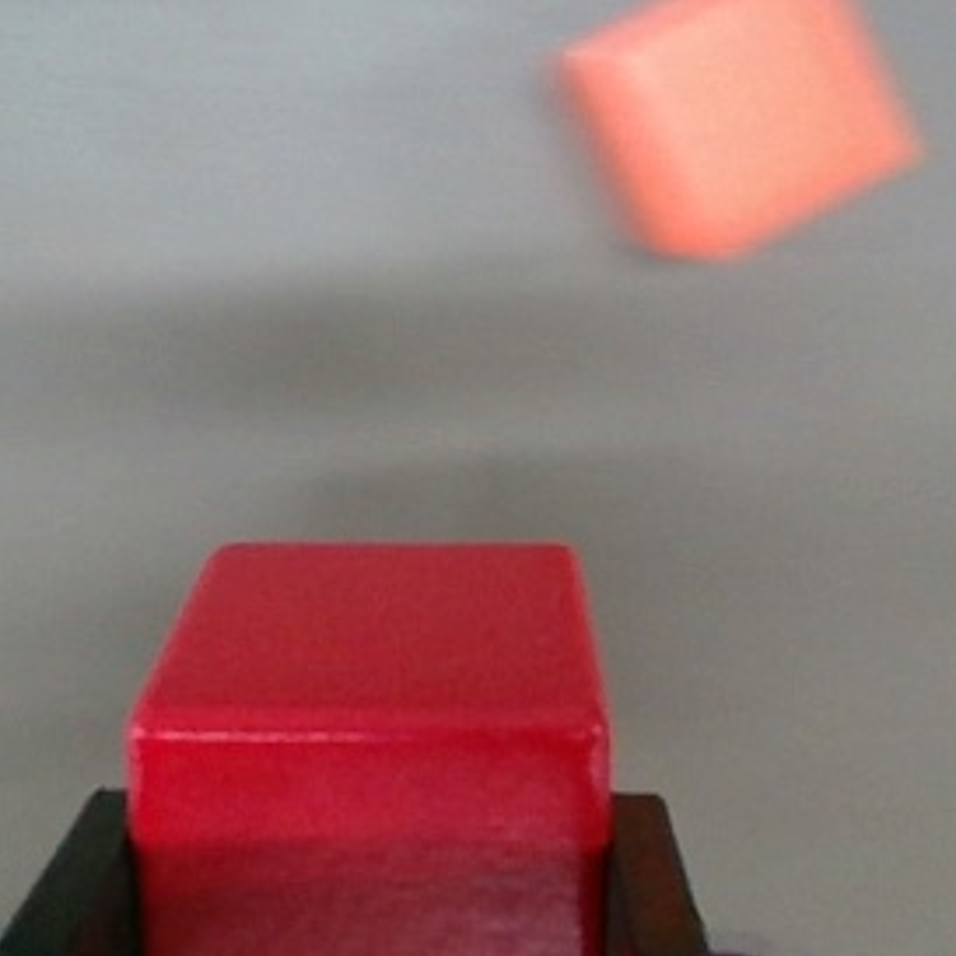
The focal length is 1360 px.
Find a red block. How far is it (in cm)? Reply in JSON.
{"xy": [365, 730], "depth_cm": 14.0}
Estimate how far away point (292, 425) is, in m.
0.327
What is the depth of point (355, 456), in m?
0.330
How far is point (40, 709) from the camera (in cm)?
33.3
